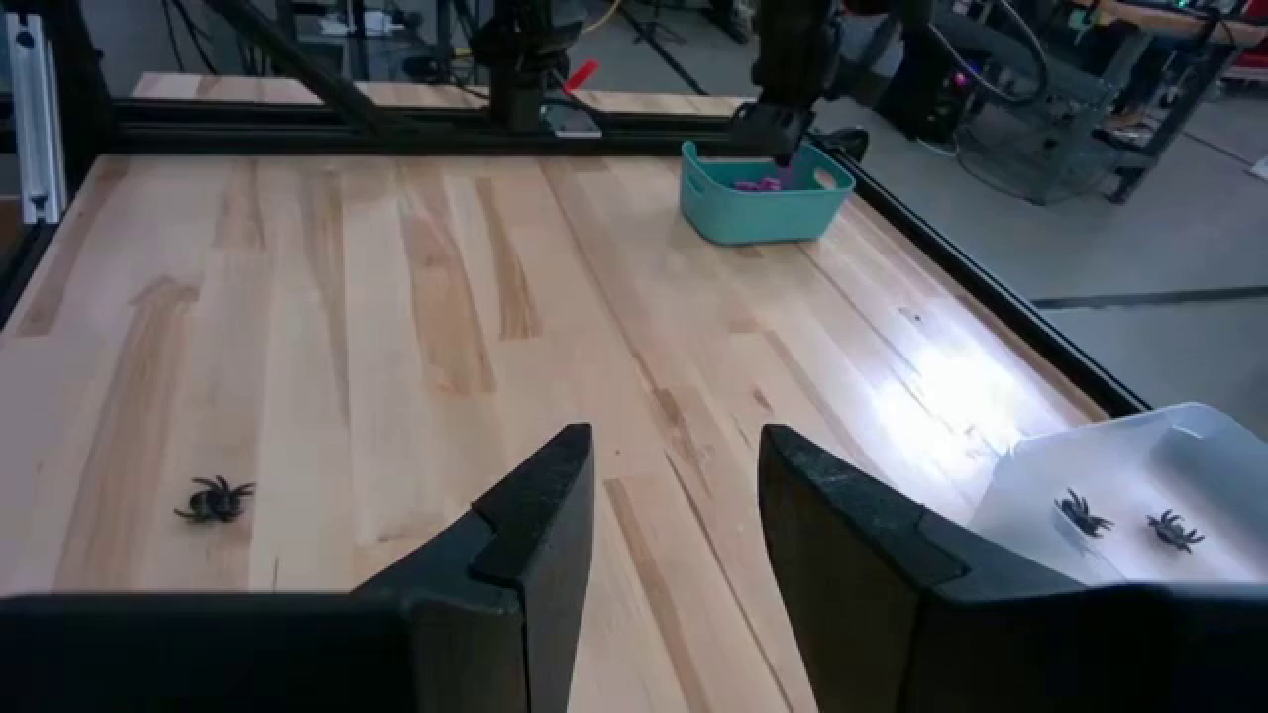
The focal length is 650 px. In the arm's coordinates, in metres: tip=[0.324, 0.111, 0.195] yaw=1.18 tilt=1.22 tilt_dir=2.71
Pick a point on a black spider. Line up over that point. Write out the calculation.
Black spider: pixel (1169, 531)
Spot straight below the gripper: below the image
Error right in the image ≈ 0.354 m
Error up in the image ≈ 0.157 m
Image right, in the arm's axes = (cos(yaw), sin(yaw)) = (cos(1.18), sin(1.18)) = (0.381, 0.925)
Image up, in the arm's axes = (-sin(yaw), cos(yaw)) = (-0.925, 0.381)
Move = error right × image right + error up × image up = 0.354 × (0.381, 0.925) + 0.157 × (-0.925, 0.381) = (-0.010, 0.387) m
Target = tip + move = (0.324, 0.111) + (-0.010, 0.387) = (0.314, 0.498) m
Distance to move = √((-0.010)² + 0.387²) = 0.387 m
Lined up already (within 0.02 m)? 0.387 ≥ 0.02, so no
